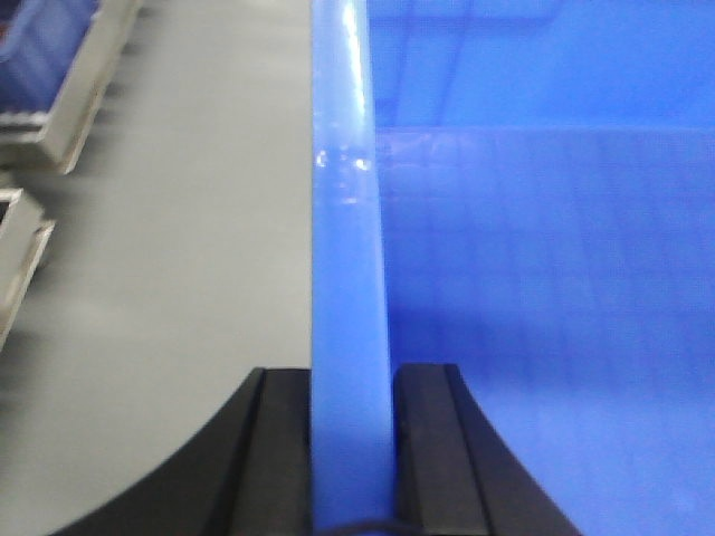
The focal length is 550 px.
How far away from the viewer does the spot at (435, 158) sit? Give it in centimeters. Reply in plain English. The scene depth at the spot at (435, 158) is 32.1 centimetres.
closest to cam between the spot at (441, 429) and the spot at (568, 102)? Reply in plain English. Of the two, the spot at (441, 429) and the spot at (568, 102), the one nearest the camera is the spot at (441, 429).
Estimate the true distance between the spot at (568, 102) and the spot at (366, 383). Give it in centimeters. Reply in plain English. The spot at (568, 102) and the spot at (366, 383) sit about 26.8 centimetres from each other.
How far back from the lens is the spot at (366, 383)? Give it in centimeters. Reply in plain English. In camera coordinates, the spot at (366, 383) has a depth of 10.0 centimetres.
Quick one: depth of the spot at (460, 418)? Give it in centimeters. Reply in plain English. The spot at (460, 418) appears at a camera distance of 9.3 centimetres.
The spot at (544, 346): more than 40 centimetres from the lens or not? (yes/no) No.
